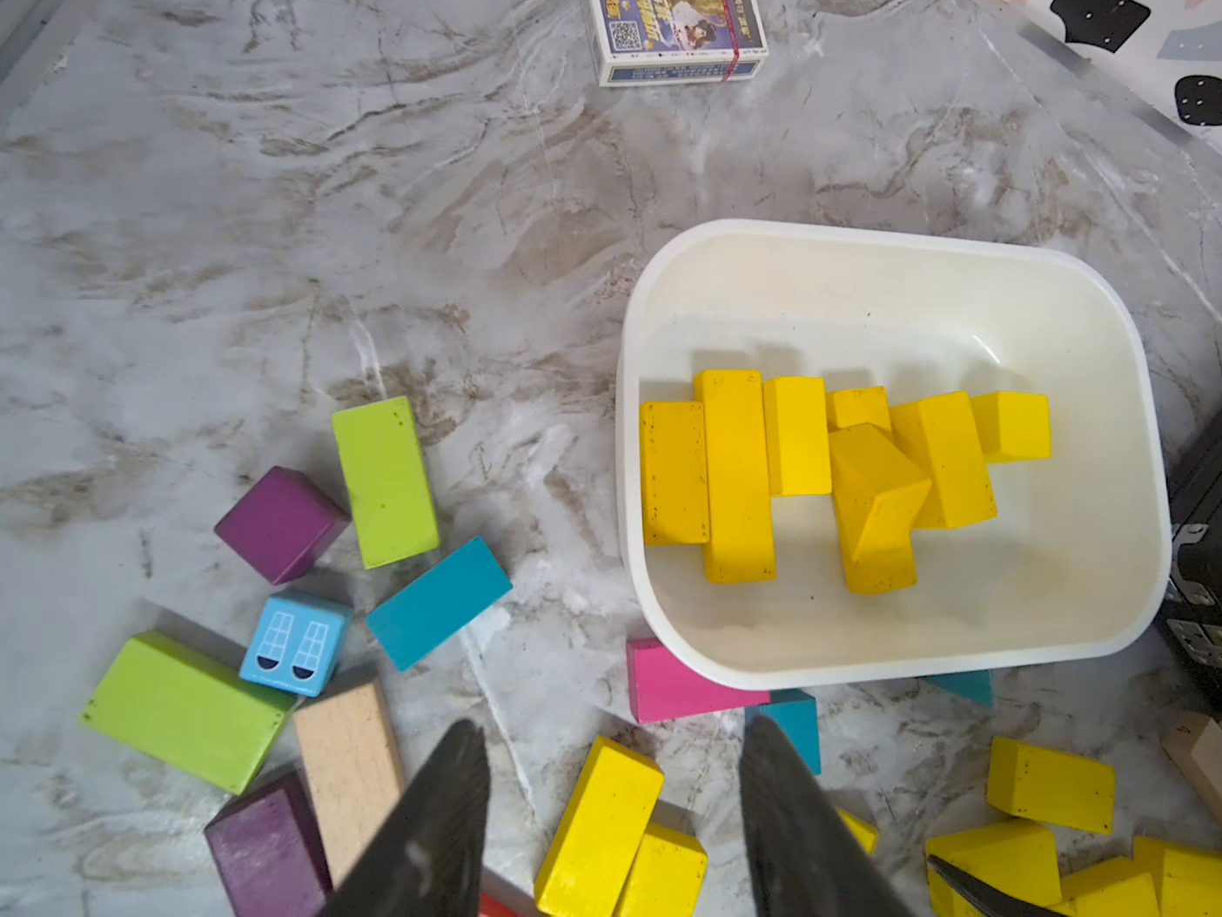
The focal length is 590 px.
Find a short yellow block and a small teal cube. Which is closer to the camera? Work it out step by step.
Short yellow block: pixel (797, 435), depth ≈ 25.5 cm
Small teal cube: pixel (287, 661), depth ≈ 21.1 cm
Depths: 21.1 < 25.5
Closer: small teal cube
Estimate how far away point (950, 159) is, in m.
0.332
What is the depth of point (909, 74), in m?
0.334
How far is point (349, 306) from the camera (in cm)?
25.0
